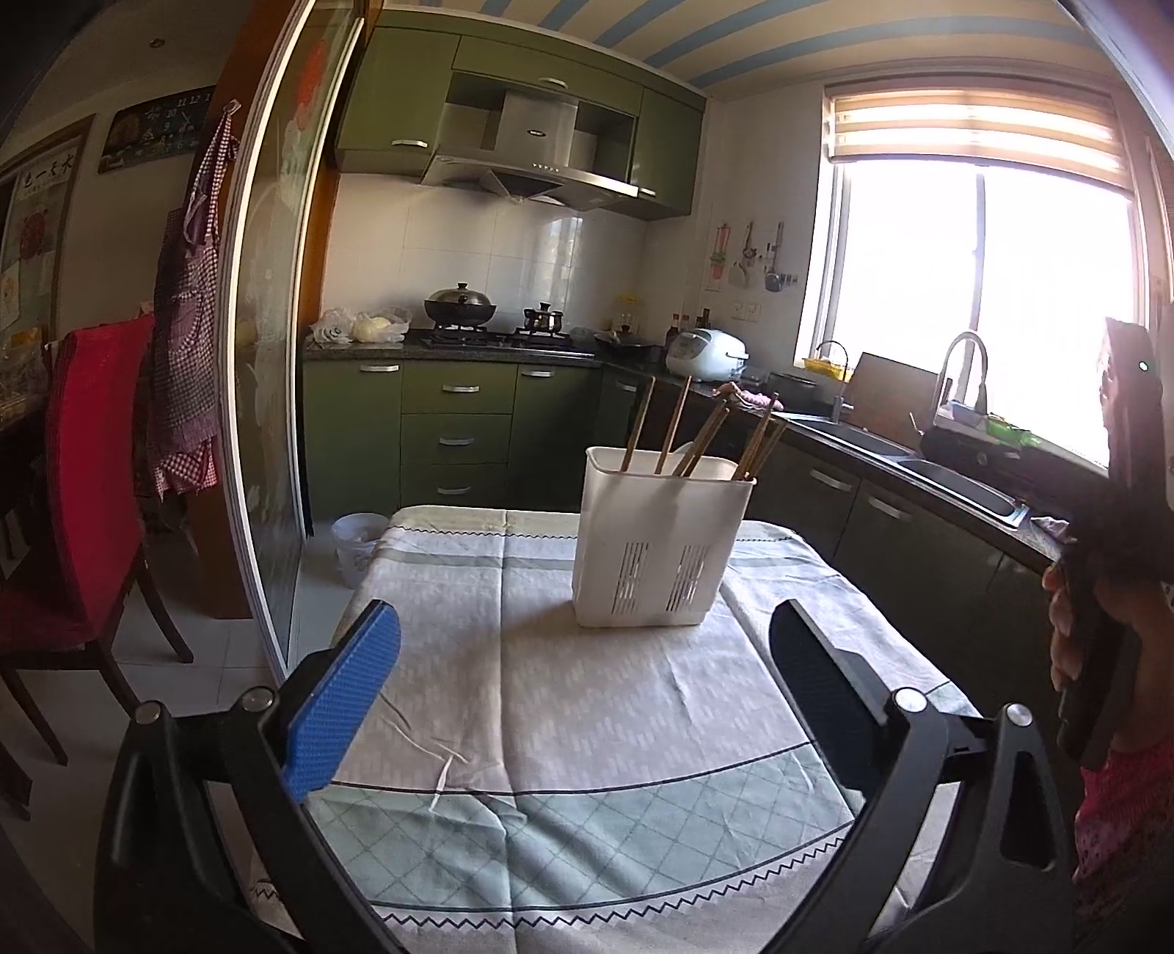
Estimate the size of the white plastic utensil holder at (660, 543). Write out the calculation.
Real size ≈ 16.4 cm
Opposite edges: (652, 626), (672, 453)
Apparent size = sqrt((672 - 652)^2 + (626 - 453)^2) = 174 px
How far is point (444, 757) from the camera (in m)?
0.248
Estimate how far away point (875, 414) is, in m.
1.303
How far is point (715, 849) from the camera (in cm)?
20.0
